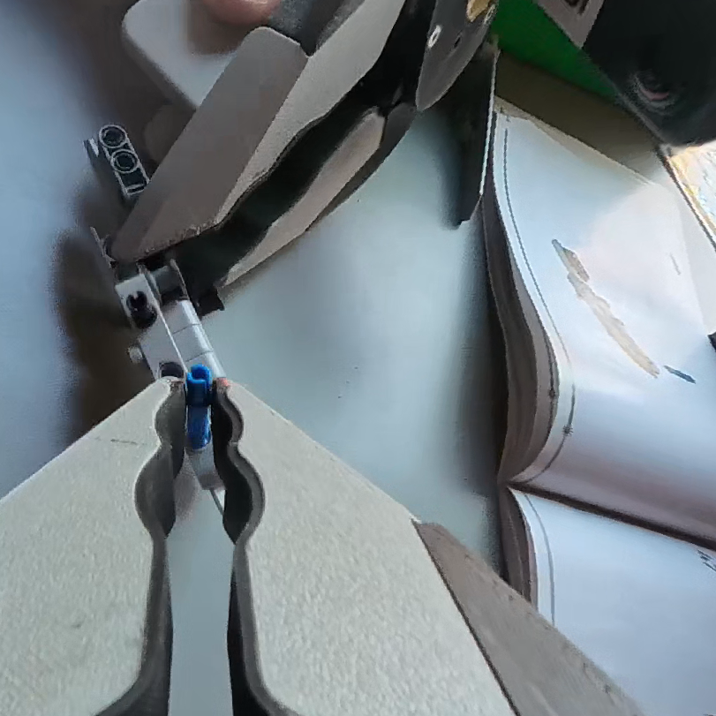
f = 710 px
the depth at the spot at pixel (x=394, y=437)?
23.8 centimeters
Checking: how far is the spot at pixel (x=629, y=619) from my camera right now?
24.5 centimeters
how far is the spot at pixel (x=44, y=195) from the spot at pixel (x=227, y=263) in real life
5.8 centimeters
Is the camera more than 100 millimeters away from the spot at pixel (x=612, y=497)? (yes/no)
yes
